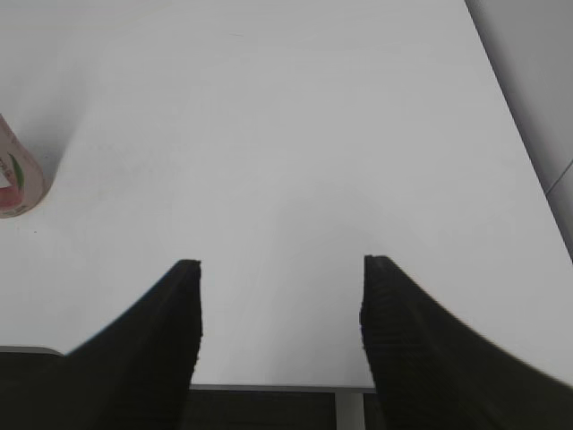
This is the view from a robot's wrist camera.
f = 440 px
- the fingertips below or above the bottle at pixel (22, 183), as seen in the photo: below
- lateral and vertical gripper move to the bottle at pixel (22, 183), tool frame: left: 9 inches, then down: 3 inches
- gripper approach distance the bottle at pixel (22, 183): 11 inches
